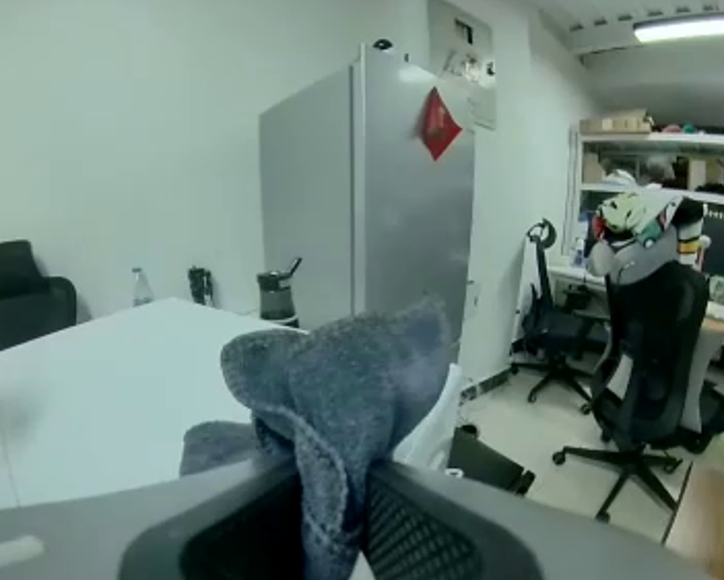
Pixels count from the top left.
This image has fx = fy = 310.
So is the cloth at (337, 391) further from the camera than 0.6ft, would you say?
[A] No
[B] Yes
A
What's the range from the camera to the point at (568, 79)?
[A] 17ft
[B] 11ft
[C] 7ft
C
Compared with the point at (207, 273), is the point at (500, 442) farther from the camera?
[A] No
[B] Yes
B
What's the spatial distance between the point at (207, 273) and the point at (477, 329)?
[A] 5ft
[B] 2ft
A
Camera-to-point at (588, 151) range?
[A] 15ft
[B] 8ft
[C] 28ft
B
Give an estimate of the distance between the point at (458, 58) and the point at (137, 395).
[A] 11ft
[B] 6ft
B
